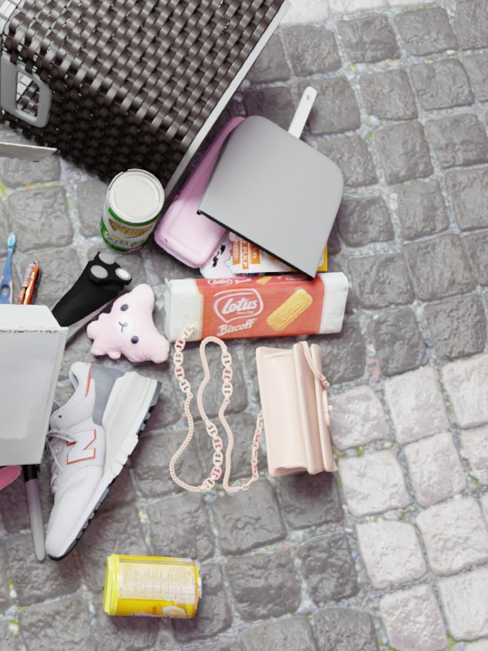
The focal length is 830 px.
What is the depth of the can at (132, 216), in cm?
100.1
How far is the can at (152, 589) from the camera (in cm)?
94.4
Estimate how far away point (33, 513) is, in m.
0.97
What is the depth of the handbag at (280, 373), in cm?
100.8
